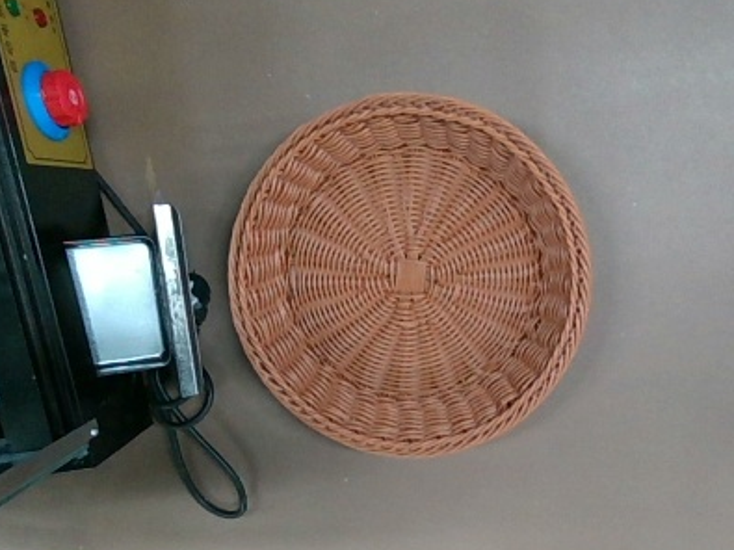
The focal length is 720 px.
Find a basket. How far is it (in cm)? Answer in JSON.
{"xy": [409, 248], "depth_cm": 61.2}
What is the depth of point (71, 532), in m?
0.69
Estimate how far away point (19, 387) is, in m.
0.52
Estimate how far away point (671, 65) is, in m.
0.59
